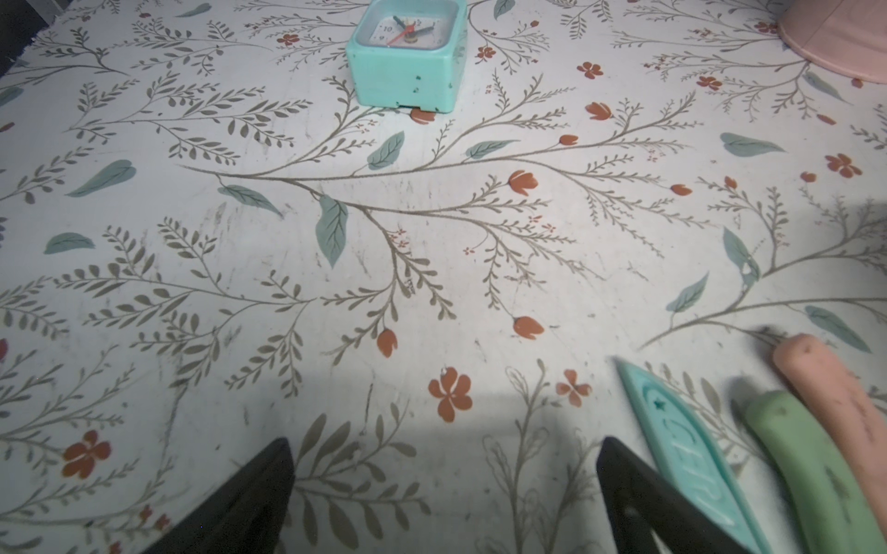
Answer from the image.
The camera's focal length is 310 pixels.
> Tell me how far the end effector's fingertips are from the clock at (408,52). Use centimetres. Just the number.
17
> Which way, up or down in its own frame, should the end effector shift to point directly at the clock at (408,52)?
up
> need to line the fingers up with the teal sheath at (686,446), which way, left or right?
right
